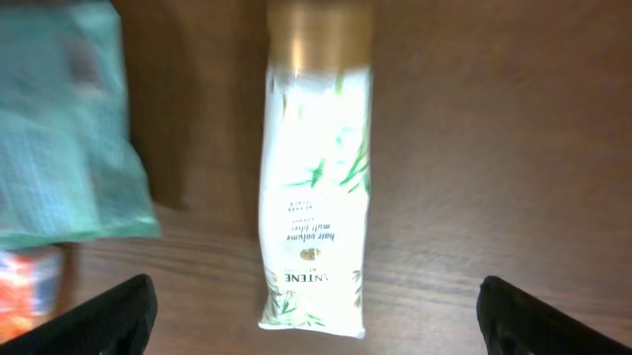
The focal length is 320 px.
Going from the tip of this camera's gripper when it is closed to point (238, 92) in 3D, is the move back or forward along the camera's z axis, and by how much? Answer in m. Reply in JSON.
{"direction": "forward", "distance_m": 0.080}

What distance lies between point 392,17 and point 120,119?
0.148 meters

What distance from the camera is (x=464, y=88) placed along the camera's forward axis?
0.591 feet

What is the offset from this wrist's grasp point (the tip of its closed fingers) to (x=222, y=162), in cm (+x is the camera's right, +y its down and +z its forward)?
(-5.3, -4.3, 9.4)

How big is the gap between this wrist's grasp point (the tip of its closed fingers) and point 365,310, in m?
0.155

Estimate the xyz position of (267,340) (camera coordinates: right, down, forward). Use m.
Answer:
(-0.034, 0.122, 0.238)

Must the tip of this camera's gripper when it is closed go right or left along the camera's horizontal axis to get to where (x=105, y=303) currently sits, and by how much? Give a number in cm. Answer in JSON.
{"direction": "left", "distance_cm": 4.9}

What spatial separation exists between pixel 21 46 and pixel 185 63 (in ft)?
0.212

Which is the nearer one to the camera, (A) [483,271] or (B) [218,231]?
(B) [218,231]

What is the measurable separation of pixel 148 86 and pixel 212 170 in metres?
0.057

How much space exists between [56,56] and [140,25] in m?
0.045

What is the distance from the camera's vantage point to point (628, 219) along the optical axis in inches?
8.47

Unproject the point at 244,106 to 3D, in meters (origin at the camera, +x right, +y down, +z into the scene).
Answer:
(-0.038, -0.039, 0.178)

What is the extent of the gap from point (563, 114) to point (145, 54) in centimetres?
23.8

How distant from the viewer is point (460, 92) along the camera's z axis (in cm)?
18.1

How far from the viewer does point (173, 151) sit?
0.606ft

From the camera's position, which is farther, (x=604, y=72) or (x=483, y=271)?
(x=483, y=271)

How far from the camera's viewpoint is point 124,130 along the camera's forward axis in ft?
0.535

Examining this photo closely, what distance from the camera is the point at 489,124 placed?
18.8 cm

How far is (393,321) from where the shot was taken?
0.236 m

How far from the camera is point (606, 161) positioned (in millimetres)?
200

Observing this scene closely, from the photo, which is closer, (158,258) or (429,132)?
(429,132)

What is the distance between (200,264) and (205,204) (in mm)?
45

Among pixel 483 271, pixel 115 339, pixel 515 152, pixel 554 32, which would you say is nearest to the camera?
pixel 115 339

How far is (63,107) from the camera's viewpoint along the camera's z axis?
134mm

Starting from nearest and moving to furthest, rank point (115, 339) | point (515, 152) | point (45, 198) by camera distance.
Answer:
point (115, 339)
point (45, 198)
point (515, 152)

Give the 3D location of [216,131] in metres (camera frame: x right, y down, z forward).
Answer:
(-0.055, -0.026, 0.182)
